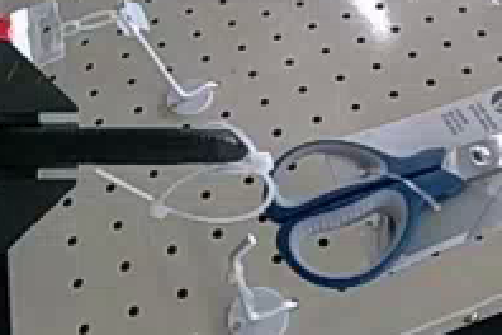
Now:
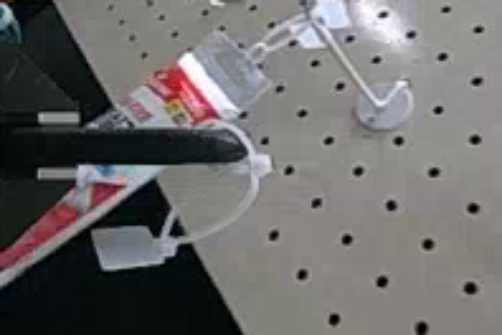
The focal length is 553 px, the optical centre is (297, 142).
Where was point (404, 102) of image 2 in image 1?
[204, 100]
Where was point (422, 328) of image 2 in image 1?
[125, 266]
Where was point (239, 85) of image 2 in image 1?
[44, 47]
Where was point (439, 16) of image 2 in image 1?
[269, 40]
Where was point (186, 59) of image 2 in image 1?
[18, 15]
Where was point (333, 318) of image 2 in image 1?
[73, 240]
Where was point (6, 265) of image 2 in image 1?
out of view
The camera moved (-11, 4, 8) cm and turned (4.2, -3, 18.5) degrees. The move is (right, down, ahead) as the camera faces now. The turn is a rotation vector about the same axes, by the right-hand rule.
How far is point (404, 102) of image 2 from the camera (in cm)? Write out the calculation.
Match in image 1: (204, 100)
Lens distortion: small
With the camera's turn undone = (204, 100) rotated by (-4.2, 3, -18.5) degrees = (231, 167)
Shift in x = 231 - 404 = -173 px
Pixels from centre = 231 - 297 = -66 px
Depth = (focal length * move right - pixels from centre * move ahead) / shift = (553 * (-11) - (-66) * 8) / (-173) = (-6083 - (-528)) / (-173) = -5555 / (-173) = 32.1 cm
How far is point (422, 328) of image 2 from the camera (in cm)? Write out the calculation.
Match in image 1: (125, 266)
Lens distortion: small
With the camera's turn undone = (125, 266) rotated by (-4.2, 3, -18.5) degrees = (207, 351)
Shift in x = 207 - 422 = -215 px
Pixels from centre = 207 - 297 = -90 px
Depth = (focal length * move right - pixels from centre * move ahead) / shift = (553 * (-11) - (-90) * 8) / (-215) = (-6083 - (-720)) / (-215) = -5363 / (-215) = 24.9 cm
